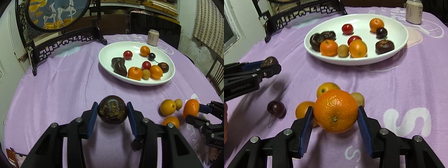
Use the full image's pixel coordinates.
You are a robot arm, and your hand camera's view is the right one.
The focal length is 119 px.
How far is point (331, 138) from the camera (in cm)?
14.0
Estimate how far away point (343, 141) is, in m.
0.135
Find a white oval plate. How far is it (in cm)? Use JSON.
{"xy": [395, 22], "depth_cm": 27.3}
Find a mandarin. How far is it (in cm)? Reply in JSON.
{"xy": [335, 110], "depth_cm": 10.0}
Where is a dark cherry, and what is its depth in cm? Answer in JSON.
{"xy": [276, 108], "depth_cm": 16.7}
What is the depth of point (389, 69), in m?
0.202
